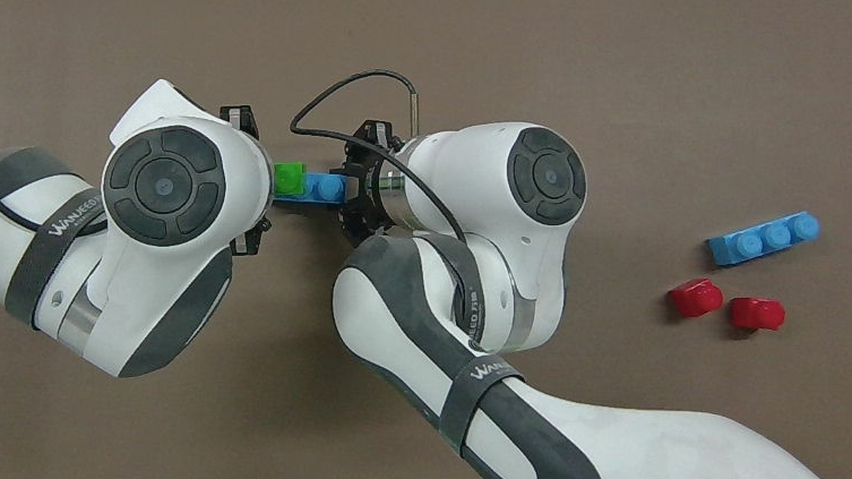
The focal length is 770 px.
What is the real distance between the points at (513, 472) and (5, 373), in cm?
60.4
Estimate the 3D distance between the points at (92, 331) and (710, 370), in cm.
67.0
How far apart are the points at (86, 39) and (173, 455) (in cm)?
47.2
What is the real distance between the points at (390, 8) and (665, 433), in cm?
58.8
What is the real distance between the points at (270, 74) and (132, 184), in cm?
46.0
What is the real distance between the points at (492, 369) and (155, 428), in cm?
48.9
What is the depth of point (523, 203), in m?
0.53
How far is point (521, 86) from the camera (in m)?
0.88
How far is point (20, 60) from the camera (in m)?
0.88
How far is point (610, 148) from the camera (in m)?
0.87
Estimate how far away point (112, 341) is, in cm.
47.7
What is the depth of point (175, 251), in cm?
44.5
